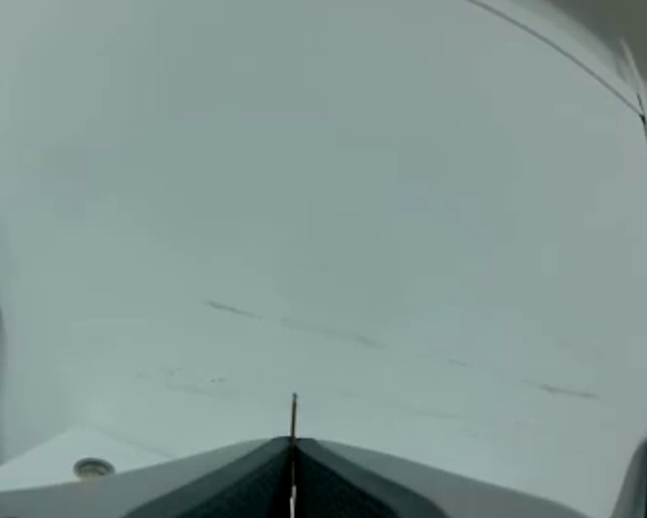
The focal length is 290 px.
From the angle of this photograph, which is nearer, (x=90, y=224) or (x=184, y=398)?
(x=184, y=398)

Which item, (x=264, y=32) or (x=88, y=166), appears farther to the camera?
(x=264, y=32)

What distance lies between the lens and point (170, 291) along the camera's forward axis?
49.6 centimetres

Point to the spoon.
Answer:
[293, 415]

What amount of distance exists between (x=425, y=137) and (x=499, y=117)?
241 mm

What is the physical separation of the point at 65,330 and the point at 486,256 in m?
0.877

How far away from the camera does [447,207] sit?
59.4 cm

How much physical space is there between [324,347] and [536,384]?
0.499 m

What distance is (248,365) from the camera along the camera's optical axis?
49.0 cm

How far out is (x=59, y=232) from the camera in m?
0.488

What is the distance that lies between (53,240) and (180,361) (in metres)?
0.384

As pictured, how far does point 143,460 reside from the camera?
1.276 ft

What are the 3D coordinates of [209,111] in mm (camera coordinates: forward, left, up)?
(571, 233, 314)

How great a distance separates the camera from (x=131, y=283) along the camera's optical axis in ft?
1.605

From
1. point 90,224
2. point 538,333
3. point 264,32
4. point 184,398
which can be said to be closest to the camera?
point 184,398

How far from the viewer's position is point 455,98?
65.4 cm

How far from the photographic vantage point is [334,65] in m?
0.627

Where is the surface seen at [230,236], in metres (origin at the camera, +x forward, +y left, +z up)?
(0.529, 0.169, 0.044)
